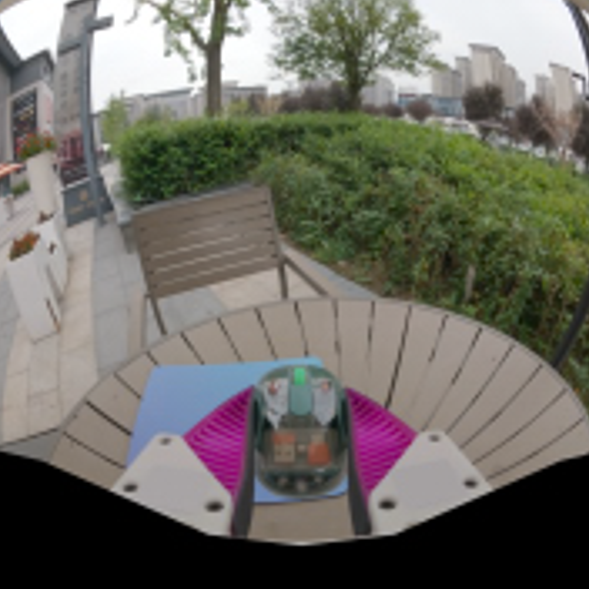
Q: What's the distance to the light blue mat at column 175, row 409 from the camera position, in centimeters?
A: about 34.9 cm
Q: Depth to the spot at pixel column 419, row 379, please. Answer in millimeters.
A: about 376 mm
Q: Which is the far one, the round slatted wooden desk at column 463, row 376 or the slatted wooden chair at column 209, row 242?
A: the slatted wooden chair
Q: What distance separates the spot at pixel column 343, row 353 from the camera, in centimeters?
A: about 43.4 cm
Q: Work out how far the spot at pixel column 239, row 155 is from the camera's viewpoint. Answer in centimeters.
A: about 308.9 cm
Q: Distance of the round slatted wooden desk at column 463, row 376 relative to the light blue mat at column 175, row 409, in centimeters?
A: about 40.9 cm
